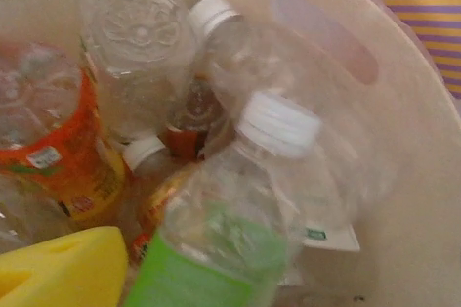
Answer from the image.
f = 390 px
- lateral correction for the bin at (420,186): right
- the bin at (420,186) depth along approach from the fingertips (m): 0.098
